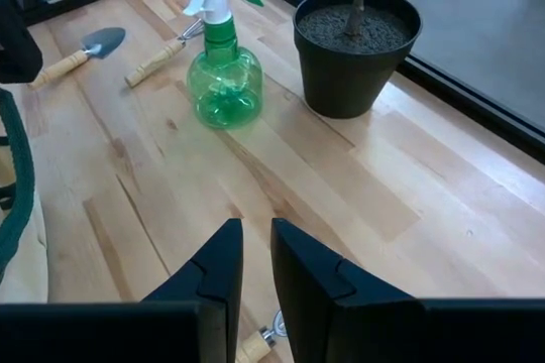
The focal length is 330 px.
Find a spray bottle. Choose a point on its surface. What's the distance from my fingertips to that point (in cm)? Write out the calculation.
Where the fingertips would meet: at (263, 233), depth ≈ 10.9 cm
Spray bottle: at (225, 74), depth ≈ 34.4 cm
Forward = object depth − fingertip depth = 34.4 − 10.9 = 23.5 cm
Right of the fingertips ≈ -1.7 cm
Down from the fingertips ≈ -12.8 cm
Straight-line distance = √(forward² + right² + down²) = √(23.5² + (-1.7)² + (-12.8)²) = 26.8 cm
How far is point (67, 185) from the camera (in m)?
0.357
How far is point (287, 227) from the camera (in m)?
0.097
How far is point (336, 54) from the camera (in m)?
0.293
